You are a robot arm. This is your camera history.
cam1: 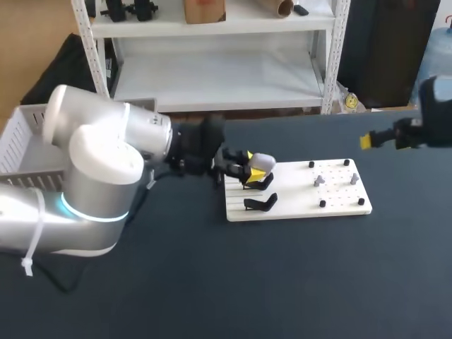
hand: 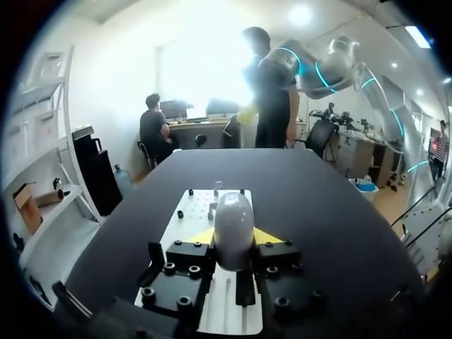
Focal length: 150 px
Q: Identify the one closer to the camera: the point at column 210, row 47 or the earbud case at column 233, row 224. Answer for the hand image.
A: the earbud case at column 233, row 224
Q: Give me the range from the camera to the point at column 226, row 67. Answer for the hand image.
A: 87.3 inches
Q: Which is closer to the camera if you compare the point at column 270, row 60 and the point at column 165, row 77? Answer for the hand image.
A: the point at column 270, row 60
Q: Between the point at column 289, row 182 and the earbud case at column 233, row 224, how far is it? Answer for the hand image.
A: 13.6 inches
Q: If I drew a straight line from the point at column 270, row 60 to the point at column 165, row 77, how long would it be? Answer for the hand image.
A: 118.2 inches
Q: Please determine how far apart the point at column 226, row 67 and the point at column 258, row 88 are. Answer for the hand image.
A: 102.6 inches
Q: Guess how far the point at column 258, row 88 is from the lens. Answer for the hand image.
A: 11.1 inches
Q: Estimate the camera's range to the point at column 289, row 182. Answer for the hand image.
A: 15.3 inches
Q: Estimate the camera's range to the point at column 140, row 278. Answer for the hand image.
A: 4.7 inches
